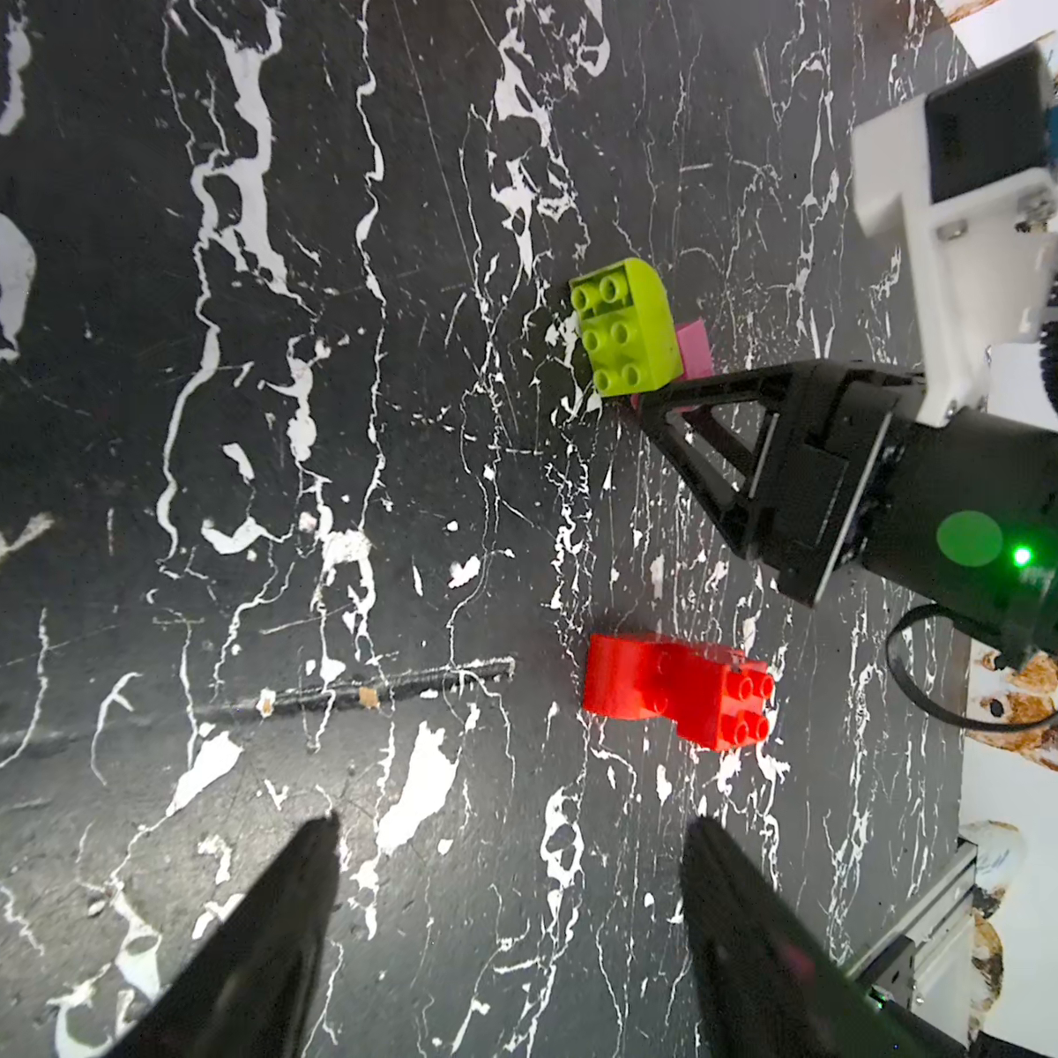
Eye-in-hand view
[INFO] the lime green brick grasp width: 1.4 inches
